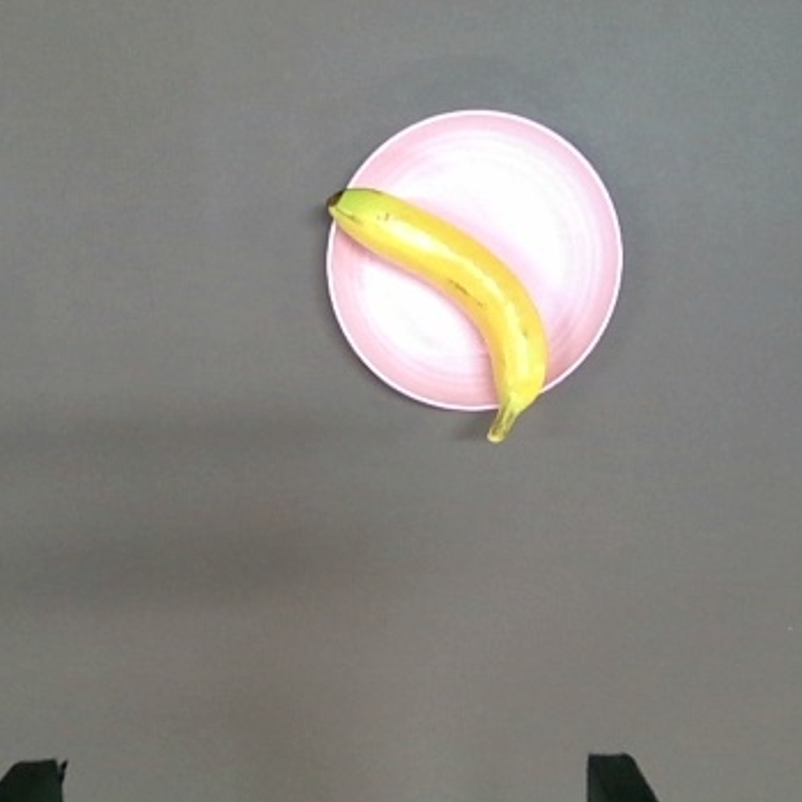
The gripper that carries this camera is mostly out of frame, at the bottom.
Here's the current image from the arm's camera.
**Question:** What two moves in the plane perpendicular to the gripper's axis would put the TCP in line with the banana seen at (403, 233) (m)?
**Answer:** 0.027 to the right / 0.150 up

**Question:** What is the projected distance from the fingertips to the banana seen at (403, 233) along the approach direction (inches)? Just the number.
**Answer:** 16.7

